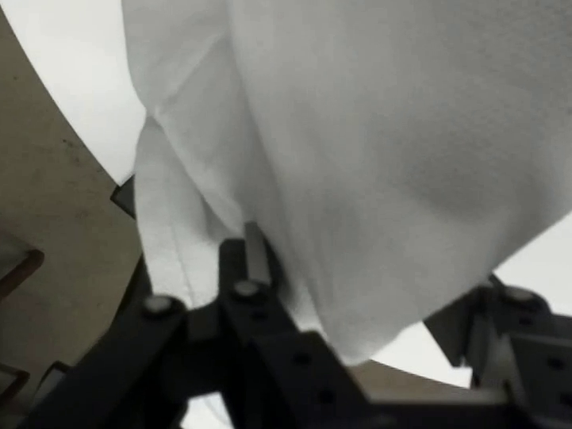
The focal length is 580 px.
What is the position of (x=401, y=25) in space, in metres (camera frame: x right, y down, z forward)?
(0.023, -0.037, 0.116)

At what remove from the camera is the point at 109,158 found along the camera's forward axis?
448mm

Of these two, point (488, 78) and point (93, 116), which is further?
point (93, 116)

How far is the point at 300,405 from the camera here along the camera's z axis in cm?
8.9

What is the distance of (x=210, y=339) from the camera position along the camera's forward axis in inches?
4.66

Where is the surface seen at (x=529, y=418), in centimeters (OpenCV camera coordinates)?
(3.5, 2.9, 8.8)

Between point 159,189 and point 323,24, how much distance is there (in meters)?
0.099

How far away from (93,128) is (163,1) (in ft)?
0.851

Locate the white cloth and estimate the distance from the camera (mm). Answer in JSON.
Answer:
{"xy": [422, 147], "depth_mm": 118}

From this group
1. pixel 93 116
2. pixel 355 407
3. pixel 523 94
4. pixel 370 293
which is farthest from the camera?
pixel 93 116

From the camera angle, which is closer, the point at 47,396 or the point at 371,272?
the point at 47,396

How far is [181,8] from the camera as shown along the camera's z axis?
0.639ft

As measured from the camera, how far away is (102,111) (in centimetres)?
42.5

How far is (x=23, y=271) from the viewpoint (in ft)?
5.004

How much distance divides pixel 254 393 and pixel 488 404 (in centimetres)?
4.0

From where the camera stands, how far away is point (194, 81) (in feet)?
0.613

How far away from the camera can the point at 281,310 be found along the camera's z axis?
12.2 cm

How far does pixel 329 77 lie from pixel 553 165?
0.155 feet
